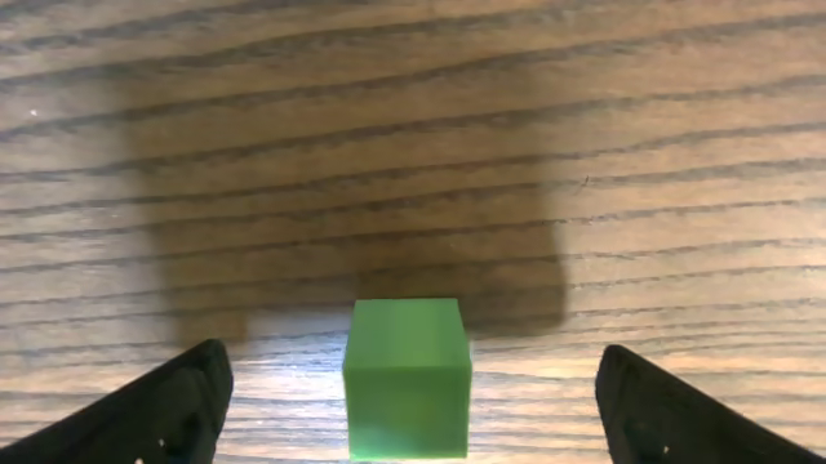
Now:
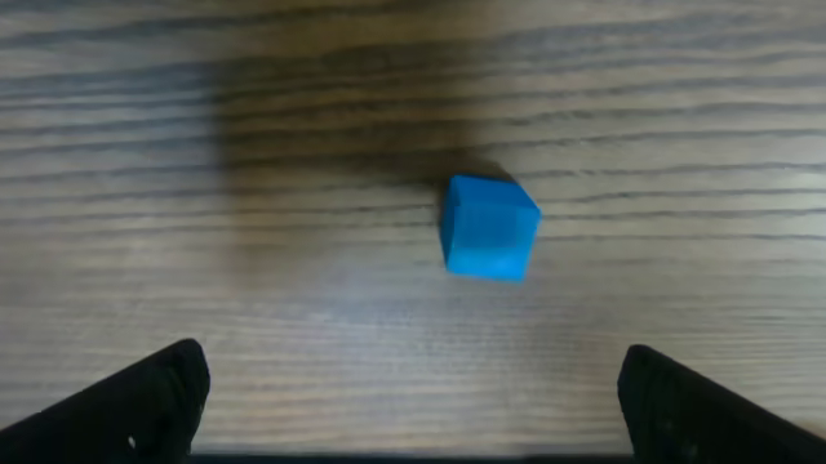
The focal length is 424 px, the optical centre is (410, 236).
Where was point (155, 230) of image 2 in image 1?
out of view
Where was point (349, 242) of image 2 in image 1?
out of view
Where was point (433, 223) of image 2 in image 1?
out of view
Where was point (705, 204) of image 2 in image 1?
out of view
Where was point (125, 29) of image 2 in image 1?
out of view
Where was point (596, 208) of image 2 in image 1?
out of view
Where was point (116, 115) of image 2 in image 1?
out of view
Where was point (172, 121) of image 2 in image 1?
out of view
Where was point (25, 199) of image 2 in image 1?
out of view
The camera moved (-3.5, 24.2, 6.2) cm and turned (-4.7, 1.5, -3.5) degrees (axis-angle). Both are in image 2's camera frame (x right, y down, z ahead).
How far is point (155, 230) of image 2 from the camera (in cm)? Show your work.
In image 1: out of view, so can't triangulate
Depth ≈ 15.3 cm
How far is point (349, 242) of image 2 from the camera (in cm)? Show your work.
In image 1: out of view, so can't triangulate
Depth ≈ 15.8 cm
